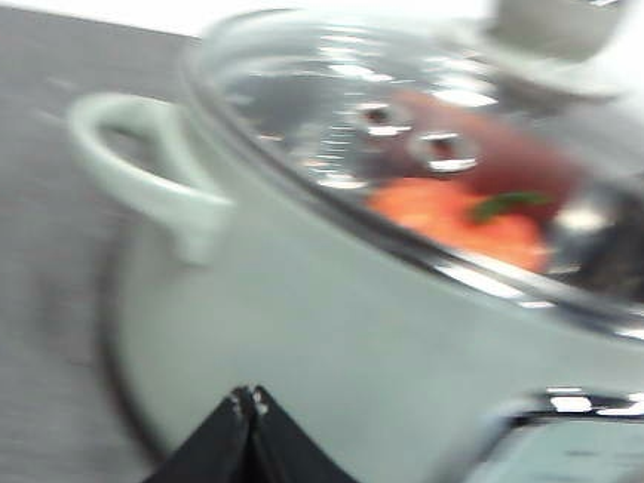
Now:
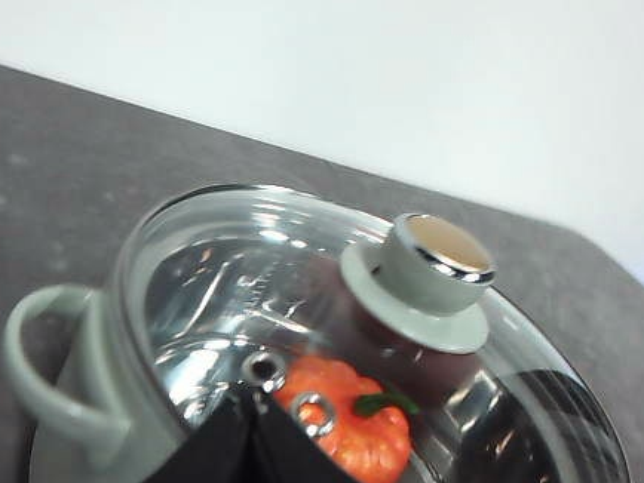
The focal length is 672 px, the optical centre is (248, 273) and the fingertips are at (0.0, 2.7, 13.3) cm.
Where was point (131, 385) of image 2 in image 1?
[224, 158]
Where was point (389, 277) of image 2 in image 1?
[511, 29]
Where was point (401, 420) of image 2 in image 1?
[525, 224]
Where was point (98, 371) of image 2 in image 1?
[183, 161]
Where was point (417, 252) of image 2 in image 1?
out of view
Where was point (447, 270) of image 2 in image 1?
out of view
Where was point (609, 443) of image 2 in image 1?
out of view
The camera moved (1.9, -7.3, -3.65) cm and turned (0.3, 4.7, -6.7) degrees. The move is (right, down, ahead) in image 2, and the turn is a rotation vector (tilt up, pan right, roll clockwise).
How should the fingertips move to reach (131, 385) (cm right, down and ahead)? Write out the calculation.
Match in image 1: (224, 158)
Lens distortion: small
Without the rotation = (224, 158) rotated by (-0.3, -4.7, 6.7) degrees = (182, 156)
Shift in y = 156 - 385 = -229 px
Pixels from centre = 156 - 273 = -117 px
Depth = (focal length * move down - pixels from centre * move ahead) / shift = (672 * (-7.3) - (-117) * (-3.65)) / (-229) = (-4905.6 - 427.05) / (-229) = -5332.65 / (-229) = 23.3 cm
Right of the camera = (x - centre x) * depth / focal length = (131 - 248) * 23.3 / 672 = -4.1 cm
Down from the camera = (y - centre y) * depth / focal length = (385 - 273) * 23.3 / 672 = 3.9 cm
From the fingertips = (right, down, depth) - fingertips = (-4.1, 3.9, 23.3) - (0.0, 2.7, 13.3) = (-4.1, 1.2, 10.0) cm
Between the fingers? no
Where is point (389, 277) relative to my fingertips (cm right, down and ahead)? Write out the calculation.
Match in image 1: (511, 29)
Lens distortion: small
Without the rotation = (511, 29) rotated by (-0.3, -4.7, 6.7) degrees = (474, 68)
Shift in y = 68 - 277 = -209 px
Pixels from centre = 68 - 273 = -205 px
Depth = (focal length * move down - pixels from centre * move ahead) / shift = (672 * (-7.3) - (-205) * (-3.65)) / (-209) = (-4905.6 - 748.25) / (-209) = -5653.85 / (-209) = 27.1 cm
Right of the camera = (x - centre x) * depth / focal length = (389 - 248) * 27.1 / 672 = 5.7 cm
Down from the camera = (y - centre y) * depth / focal length = (277 - 273) * 27.1 / 672 = 0.2 cm
From the fingertips = (right, down, depth) - fingertips = (5.7, 0.2, 27.1) - (0.0, 2.7, 13.3) = (5.7, -2.5, 13.8) cm
Between the fingers? no
